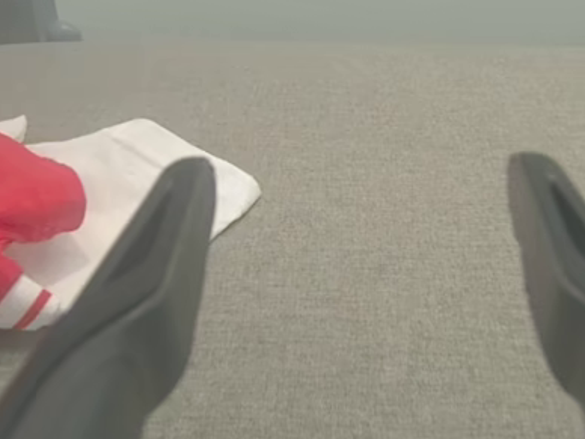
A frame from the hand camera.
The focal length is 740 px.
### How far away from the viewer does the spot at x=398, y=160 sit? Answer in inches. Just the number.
14.9

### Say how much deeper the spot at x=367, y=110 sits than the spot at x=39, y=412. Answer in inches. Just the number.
13.9

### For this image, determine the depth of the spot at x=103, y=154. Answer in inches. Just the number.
14.0

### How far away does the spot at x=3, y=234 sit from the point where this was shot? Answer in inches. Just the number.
11.2

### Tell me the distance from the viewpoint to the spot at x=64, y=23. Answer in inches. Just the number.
35.0

